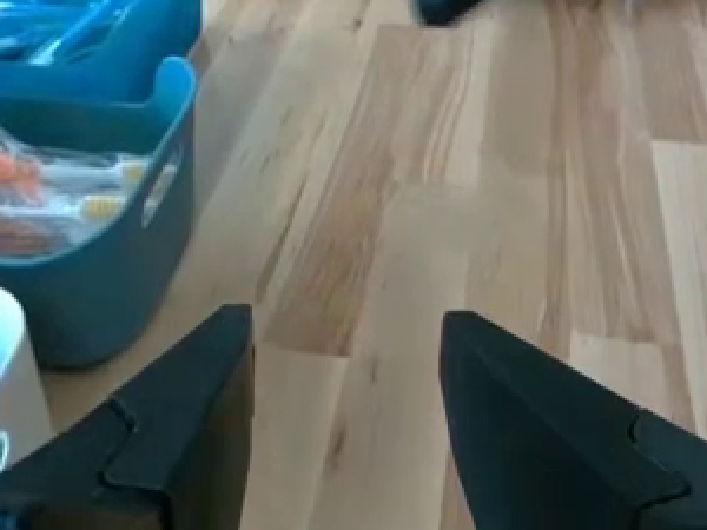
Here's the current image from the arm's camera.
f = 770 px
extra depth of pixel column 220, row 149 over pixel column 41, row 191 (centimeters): 9.8
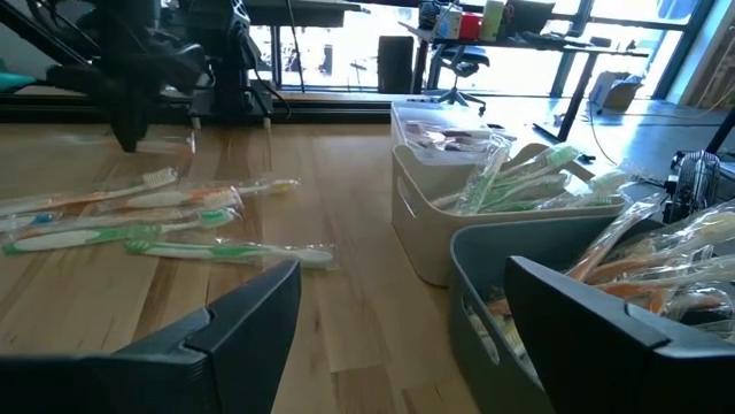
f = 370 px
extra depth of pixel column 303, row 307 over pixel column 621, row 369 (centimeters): 23.1
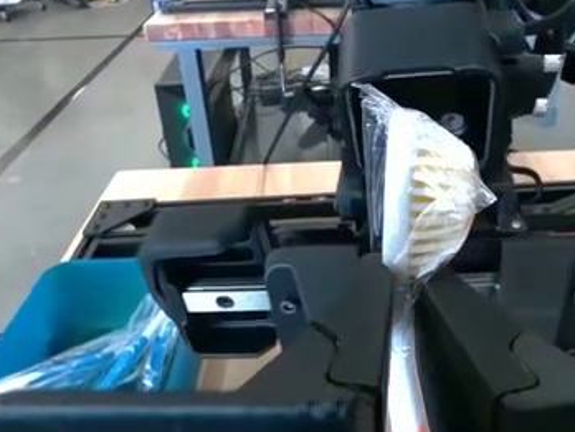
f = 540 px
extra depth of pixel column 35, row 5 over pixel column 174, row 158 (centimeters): 320.3
